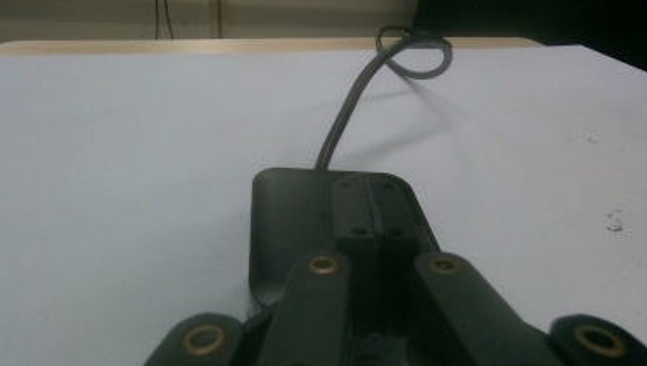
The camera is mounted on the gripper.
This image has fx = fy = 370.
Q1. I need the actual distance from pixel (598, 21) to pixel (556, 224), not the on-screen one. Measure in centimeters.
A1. 102

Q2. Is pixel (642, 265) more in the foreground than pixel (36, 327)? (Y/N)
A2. N.

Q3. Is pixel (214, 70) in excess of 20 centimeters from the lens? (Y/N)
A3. Y.

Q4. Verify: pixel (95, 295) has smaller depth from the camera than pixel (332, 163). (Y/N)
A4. Y.

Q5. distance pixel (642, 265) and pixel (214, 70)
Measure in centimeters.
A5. 35

